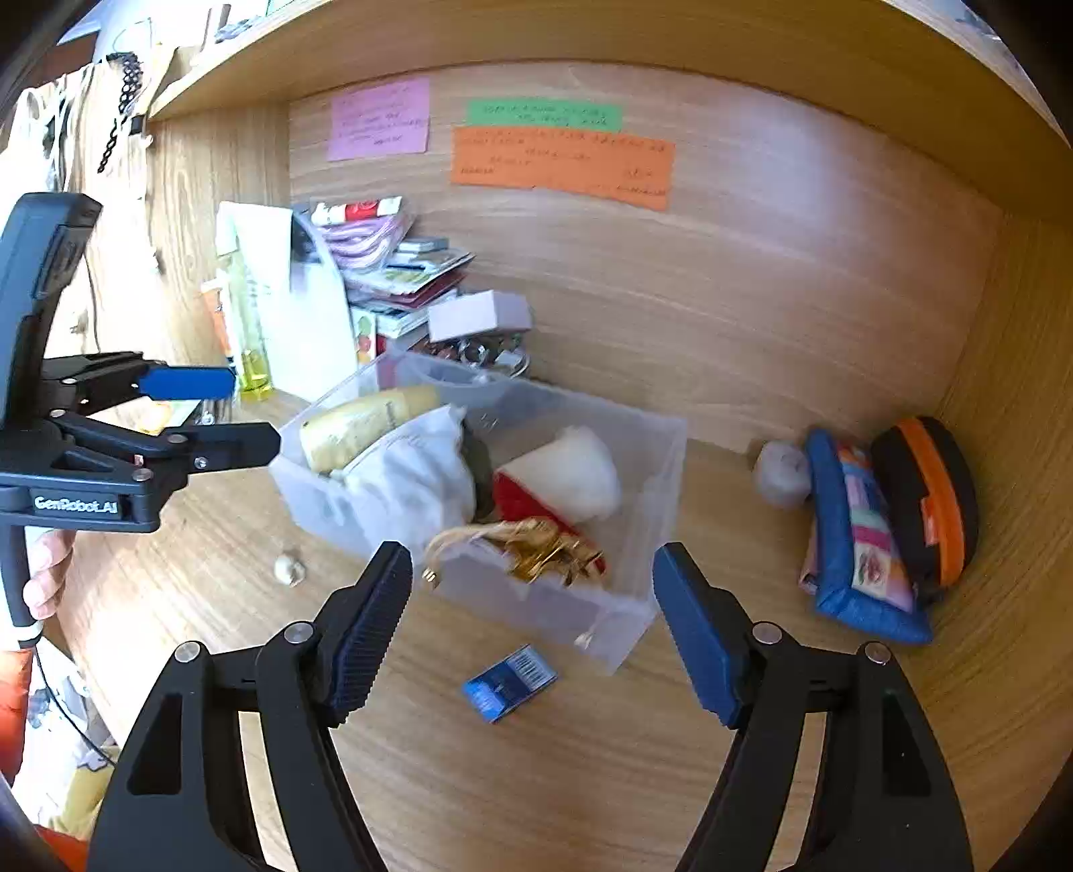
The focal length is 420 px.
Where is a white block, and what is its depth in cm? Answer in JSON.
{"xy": [489, 310], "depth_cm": 33.6}
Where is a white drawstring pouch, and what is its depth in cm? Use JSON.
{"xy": [411, 482], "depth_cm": 23.0}
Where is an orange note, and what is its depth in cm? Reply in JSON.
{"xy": [624, 168], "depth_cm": 28.5}
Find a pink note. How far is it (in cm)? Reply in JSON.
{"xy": [385, 119], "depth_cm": 31.9}
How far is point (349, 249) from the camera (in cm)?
32.1
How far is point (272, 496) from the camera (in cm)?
29.8
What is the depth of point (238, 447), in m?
0.134
